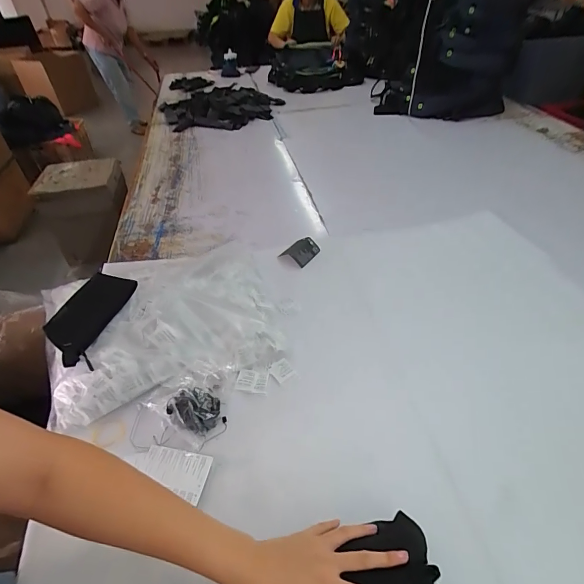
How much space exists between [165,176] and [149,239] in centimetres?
45.2

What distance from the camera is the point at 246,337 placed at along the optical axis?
69.8 cm

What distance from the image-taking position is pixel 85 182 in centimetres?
202.4

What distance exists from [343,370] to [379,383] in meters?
0.071

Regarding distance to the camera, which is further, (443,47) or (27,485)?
(443,47)

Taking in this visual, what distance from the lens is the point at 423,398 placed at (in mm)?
691

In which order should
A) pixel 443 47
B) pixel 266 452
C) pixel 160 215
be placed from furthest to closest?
pixel 443 47, pixel 160 215, pixel 266 452

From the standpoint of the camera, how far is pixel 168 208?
1.173 m

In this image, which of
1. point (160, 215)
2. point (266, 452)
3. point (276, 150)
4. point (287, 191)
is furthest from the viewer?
point (276, 150)

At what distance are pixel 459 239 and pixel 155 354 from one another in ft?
2.508

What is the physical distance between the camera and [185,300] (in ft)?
2.293

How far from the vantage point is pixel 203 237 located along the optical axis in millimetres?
1058

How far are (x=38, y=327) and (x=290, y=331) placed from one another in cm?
78.6

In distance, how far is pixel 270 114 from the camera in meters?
1.805

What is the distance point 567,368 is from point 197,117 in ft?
5.813

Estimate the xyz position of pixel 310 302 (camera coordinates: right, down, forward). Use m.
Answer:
(0.041, 0.024, 0.824)

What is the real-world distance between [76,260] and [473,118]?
2.235m

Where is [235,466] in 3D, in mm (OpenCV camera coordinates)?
(-87, 269, 564)

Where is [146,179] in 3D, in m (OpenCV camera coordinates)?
(-0.536, -0.413, 1.348)

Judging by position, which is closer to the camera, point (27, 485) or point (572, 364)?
point (27, 485)

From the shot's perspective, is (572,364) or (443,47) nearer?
(572,364)

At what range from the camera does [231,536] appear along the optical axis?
0.371 meters

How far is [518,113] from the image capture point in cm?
191.3
